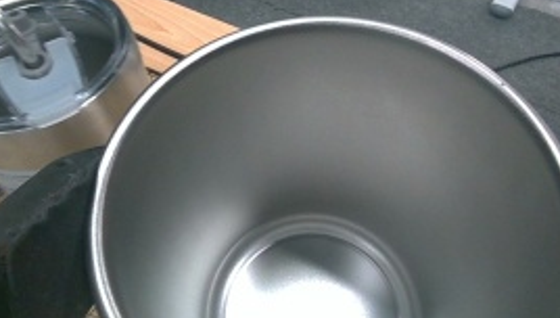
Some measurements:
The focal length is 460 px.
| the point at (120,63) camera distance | 0.19m |
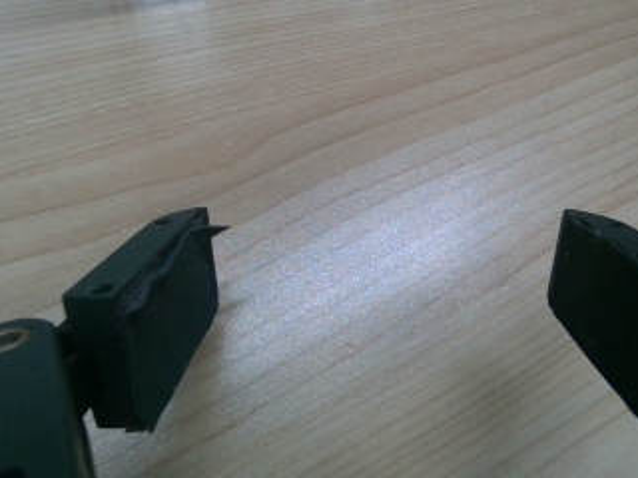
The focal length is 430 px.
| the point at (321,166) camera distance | 0.14m |
